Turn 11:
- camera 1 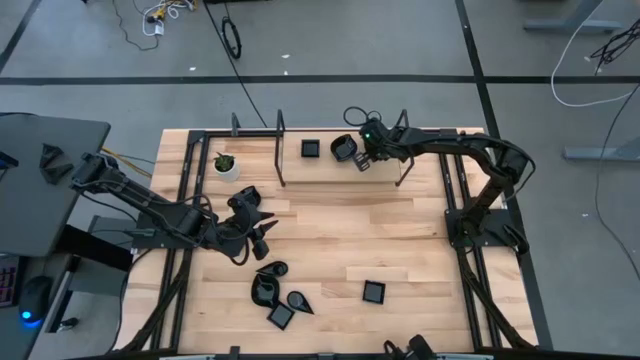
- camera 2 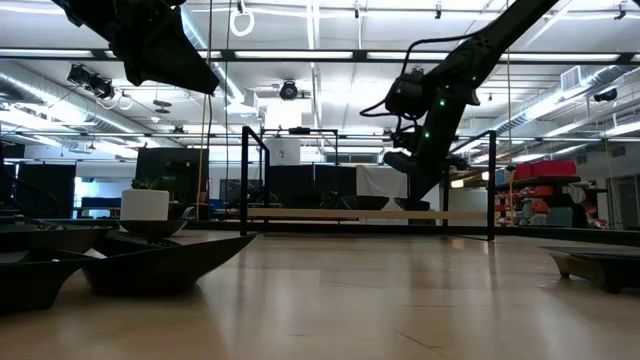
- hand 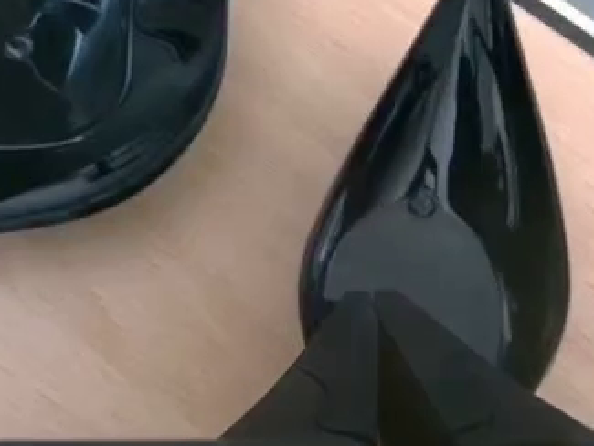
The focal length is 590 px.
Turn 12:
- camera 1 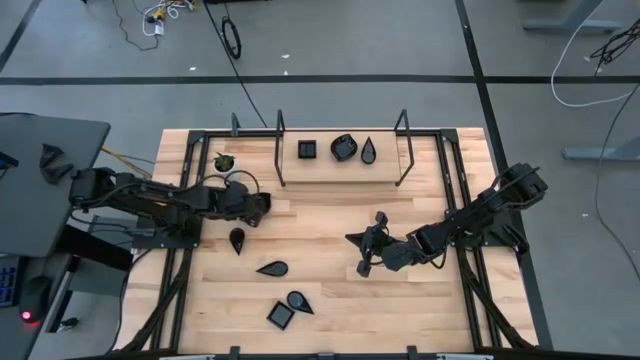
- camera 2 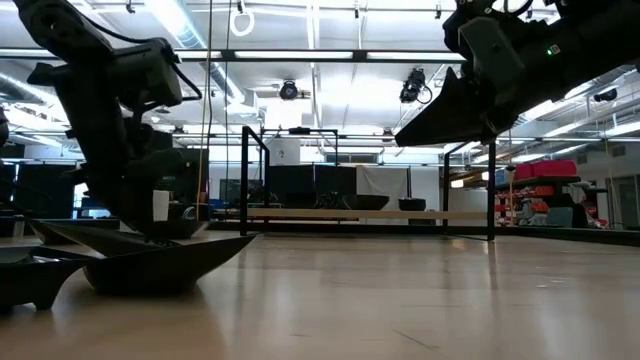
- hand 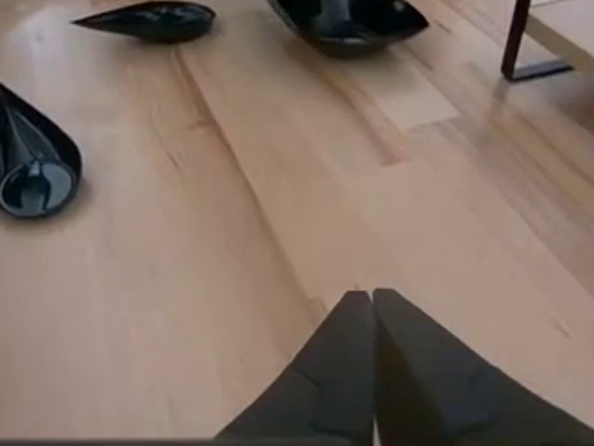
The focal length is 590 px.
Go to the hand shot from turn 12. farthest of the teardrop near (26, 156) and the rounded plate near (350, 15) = rounded plate
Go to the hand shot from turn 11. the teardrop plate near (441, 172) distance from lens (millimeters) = 109
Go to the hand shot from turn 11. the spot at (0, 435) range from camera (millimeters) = 123
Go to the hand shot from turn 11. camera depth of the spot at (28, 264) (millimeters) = 129
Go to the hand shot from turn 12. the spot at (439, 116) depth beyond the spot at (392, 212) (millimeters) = 59
